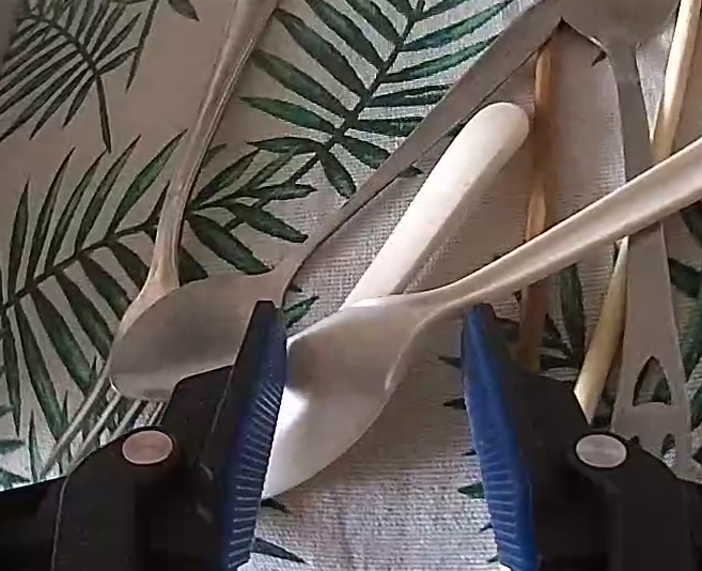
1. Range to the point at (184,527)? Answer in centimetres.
Maybe 7.6 cm.
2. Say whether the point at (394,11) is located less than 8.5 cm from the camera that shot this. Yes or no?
No
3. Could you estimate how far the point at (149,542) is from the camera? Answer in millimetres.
Maybe 73 mm.
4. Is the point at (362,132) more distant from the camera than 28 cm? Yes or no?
No
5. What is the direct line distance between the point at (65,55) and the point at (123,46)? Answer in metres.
About 0.030 m.
